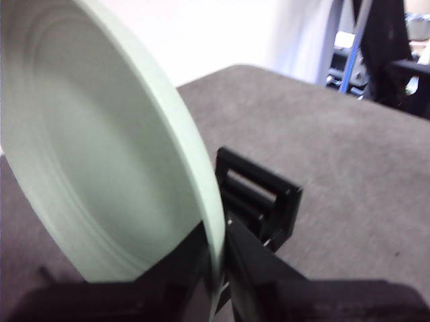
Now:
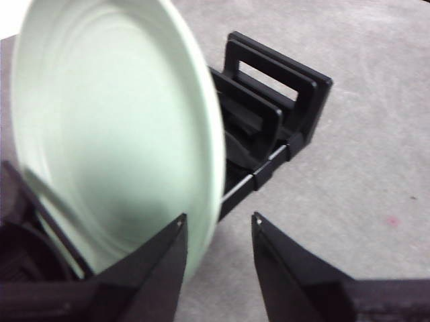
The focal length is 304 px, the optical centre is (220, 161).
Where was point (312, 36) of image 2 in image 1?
[288, 138]
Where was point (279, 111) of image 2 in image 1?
[261, 216]
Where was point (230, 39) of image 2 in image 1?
[219, 152]
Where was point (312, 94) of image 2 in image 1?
[288, 198]
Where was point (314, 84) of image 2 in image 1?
[288, 191]
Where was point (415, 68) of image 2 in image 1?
[376, 165]
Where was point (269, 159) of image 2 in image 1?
hidden
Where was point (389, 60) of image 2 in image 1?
[353, 158]
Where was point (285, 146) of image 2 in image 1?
[270, 240]
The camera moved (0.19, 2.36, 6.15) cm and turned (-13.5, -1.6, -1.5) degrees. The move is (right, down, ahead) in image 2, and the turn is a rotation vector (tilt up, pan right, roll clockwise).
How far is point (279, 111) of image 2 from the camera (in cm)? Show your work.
In image 1: (261, 216)
Lens distortion: small
Without the rotation = (261, 216) rotated by (13.5, 1.6, 1.5) degrees = (269, 145)
Disparity in y = 145 - 111 = 34 px
Pixels from centre = 145 - 161 = -16 px
Depth = (focal length * move down - pixels from centre * move ahead) / disparity = (304 * 2.36 - (-16) * 6.15) / 34 = (717.44 - (-98.4)) / 34 = 815.84 / 34 = 24.0 cm
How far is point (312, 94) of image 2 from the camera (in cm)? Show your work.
In image 1: (288, 198)
Lens distortion: small
Without the rotation = (288, 198) rotated by (13.5, 1.6, 1.5) degrees = (297, 128)
Disparity in y = 128 - 94 = 34 px
Pixels from centre = 128 - 161 = -33 px
Depth = (focal length * move down - pixels from centre * move ahead) / disparity = (304 * 2.36 - (-33) * 6.15) / 34 = (717.44 - (-202.95)) / 34 = 920.39 / 34 = 27.1 cm
